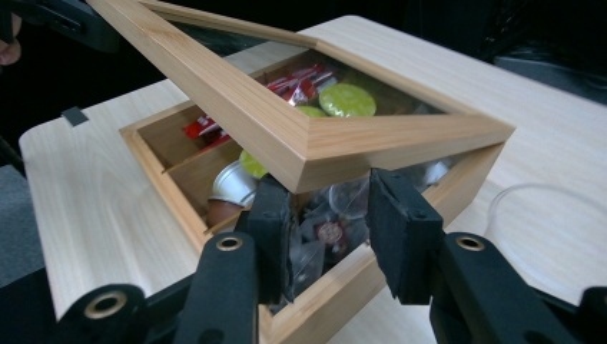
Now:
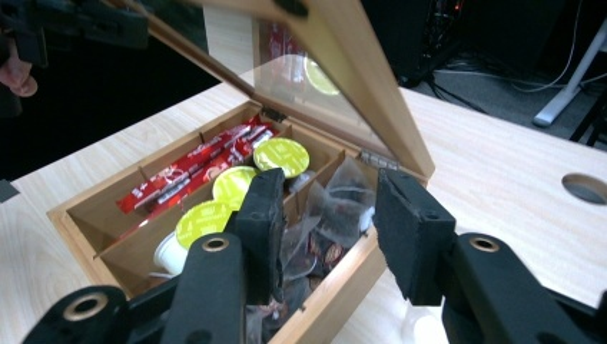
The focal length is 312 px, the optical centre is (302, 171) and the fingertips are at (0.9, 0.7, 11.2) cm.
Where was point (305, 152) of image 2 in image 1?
[372, 101]
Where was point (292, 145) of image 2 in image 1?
[359, 92]
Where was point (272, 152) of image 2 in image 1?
[339, 96]
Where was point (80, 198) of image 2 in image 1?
[150, 120]
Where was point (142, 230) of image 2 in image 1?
[205, 156]
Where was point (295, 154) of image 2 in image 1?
[362, 100]
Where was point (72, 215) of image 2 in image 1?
[141, 135]
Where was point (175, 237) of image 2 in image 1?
[236, 167]
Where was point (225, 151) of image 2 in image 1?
[290, 91]
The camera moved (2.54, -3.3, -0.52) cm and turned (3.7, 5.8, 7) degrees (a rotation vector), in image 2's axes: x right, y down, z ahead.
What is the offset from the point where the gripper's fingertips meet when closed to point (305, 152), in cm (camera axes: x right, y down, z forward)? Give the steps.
In image 1: (372, 101)
Lens distortion: small
With the camera's turn undone = (372, 101) rotated by (-3.7, -5.8, -7) degrees = (331, 117)
Parallax in y = 117 - 152 = -35 px
Pixels from centre = 117 - 171 = -54 px
Depth = (focal length * move down - pixels from centre * move ahead) / parallax = (312 * (-3.3) - (-54) * (-0.52)) / (-35) = (-1029.6 - 28.08) / (-35) = -1057.68 / (-35) = 30.2 cm
Right of the camera = (x - centre x) * depth / focal length = (305 - 302) * 30.2 / 312 = 0.3 cm
Down from the camera = (y - centre y) * depth / focal length = (152 - 171) * 30.2 / 312 = -1.8 cm
Offset = (right, down, depth) - fingertips = (0.3, -1.8, 30.2) - (0.9, 0.7, 11.2) = (-0.6, -2.5, 19.0) cm
Is that point where the fingertips would close? no
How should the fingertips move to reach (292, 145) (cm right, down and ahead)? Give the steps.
In image 1: (359, 92)
Lens distortion: small
With the camera's turn undone = (359, 92) rotated by (-3.7, -5.8, -7) degrees = (318, 110)
Parallax in y = 110 - 145 = -35 px
Pixels from centre = 110 - 171 = -61 px
Depth = (focal length * move down - pixels from centre * move ahead) / parallax = (312 * (-3.3) - (-61) * (-0.52)) / (-35) = (-1029.6 - 31.72) / (-35) = -1061.32 / (-35) = 30.3 cm
Right of the camera = (x - centre x) * depth / focal length = (292 - 302) * 30.3 / 312 = -1.0 cm
Down from the camera = (y - centre y) * depth / focal length = (145 - 171) * 30.3 / 312 = -2.5 cm
Offset = (right, down, depth) - fingertips = (-1.0, -2.5, 30.3) - (0.9, 0.7, 11.2) = (-1.9, -3.2, 19.1) cm
Is that point where the fingertips would close? no
